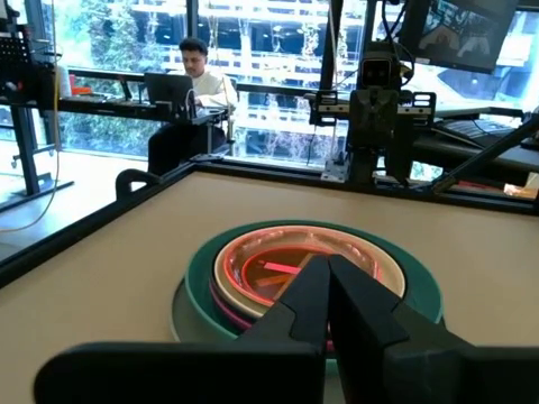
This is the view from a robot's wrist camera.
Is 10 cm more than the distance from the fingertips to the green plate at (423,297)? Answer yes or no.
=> No
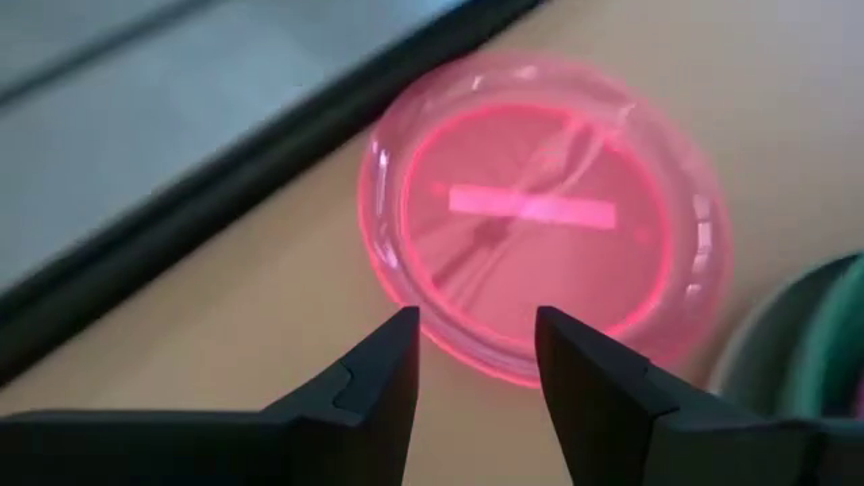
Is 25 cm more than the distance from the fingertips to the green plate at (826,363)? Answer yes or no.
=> Yes
